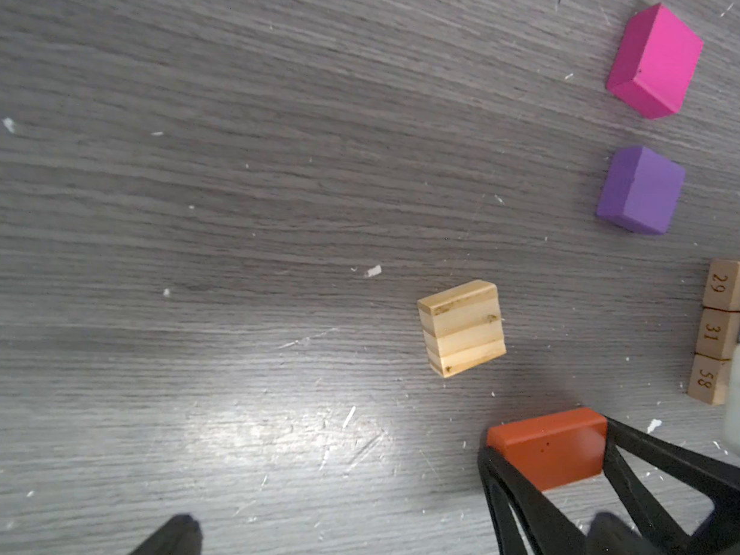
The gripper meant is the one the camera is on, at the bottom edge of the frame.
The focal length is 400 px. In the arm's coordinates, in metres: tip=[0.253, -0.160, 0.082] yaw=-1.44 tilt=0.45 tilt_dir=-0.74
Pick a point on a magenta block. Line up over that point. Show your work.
Magenta block: pixel (655, 60)
Going straight down, the gripper lands at: (321, 412)
Offset right in the picture ≈ 0.139 m
Offset up in the picture ≈ 0.132 m
Picture right, in the arm's axes = (cos(yaw), sin(yaw)) = (cos(-1.44), sin(-1.44)) = (0.130, -0.991)
Picture up, in the arm's axes = (-sin(yaw), cos(yaw)) = (0.991, 0.130)
Move = offset right × picture right + offset up × picture up = 0.139 × (0.130, -0.991) + 0.132 × (0.991, 0.130) = (0.149, -0.121) m
New position = tip + move = (0.253, -0.160) + (0.149, -0.121) = (0.402, -0.281) m
Distance to move = √(0.149² + (-0.121)²) = 0.192 m
Lined up already (within 0.02 m)? 0.192 ≥ 0.02, so no
